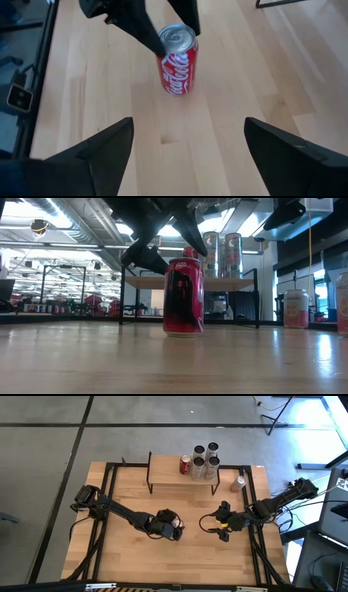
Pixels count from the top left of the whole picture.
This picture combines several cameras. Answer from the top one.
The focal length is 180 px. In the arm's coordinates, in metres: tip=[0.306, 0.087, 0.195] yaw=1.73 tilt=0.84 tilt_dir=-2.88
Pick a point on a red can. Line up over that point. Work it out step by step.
Red can: at (178, 59)
Going straight down, the gripper lands at: (194, 167)
Gap right in the image ≈ -0.014 m
Gap up in the image ≈ 0.122 m
Image right, in the arm's axes = (cos(yaw), sin(yaw)) = (cos(1.73), sin(1.73)) = (-0.159, 0.987)
Image up, in the arm's axes = (-sin(yaw), cos(yaw)) = (-0.987, -0.159)
Move = gap right * image right + gap up * image up = -0.014 * (-0.159, 0.987) + 0.122 * (-0.987, -0.159) = (-0.118, -0.033) m
Target = tip + move = (0.306, 0.087) + (-0.118, -0.033) = (0.188, 0.054) m
Length of the move = sqrt((-0.118)^2 + (-0.033)^2) = 0.123 m
Lined up to begin with (within 0.02 m)? 0.123 >= 0.02, so no
